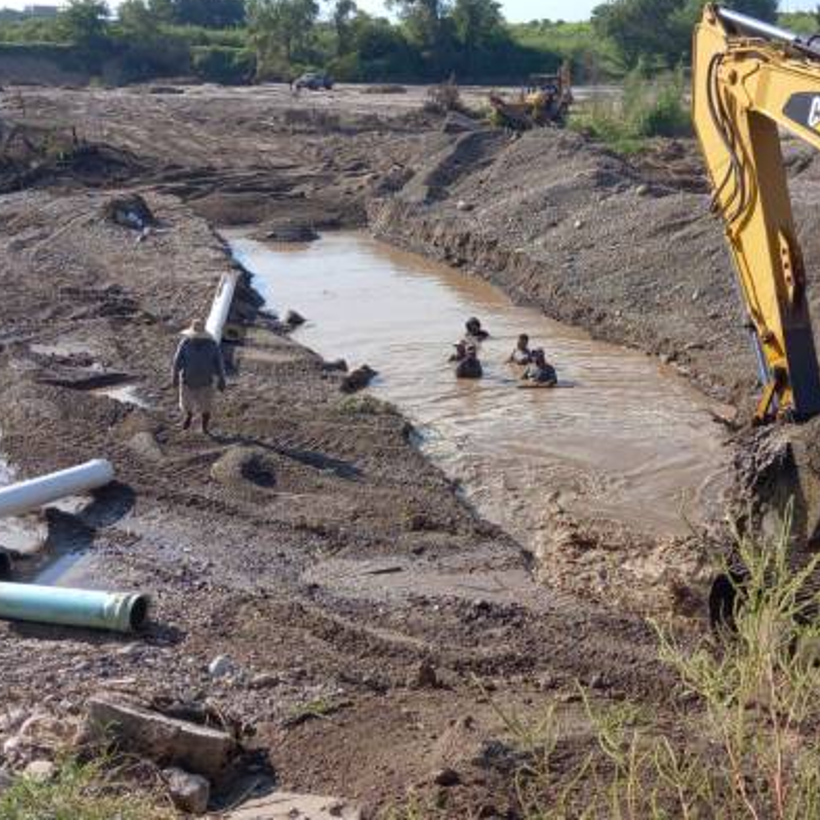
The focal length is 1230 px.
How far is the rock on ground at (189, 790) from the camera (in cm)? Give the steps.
Edge pixels: (166, 788), (210, 788)
Physical span ≈ 20.3 cm
Span in the image = 210 - 166 = 44 px
Depth = focal length * physical span / span in the image = 1230 * 20.3 / 44 = 567.5 cm
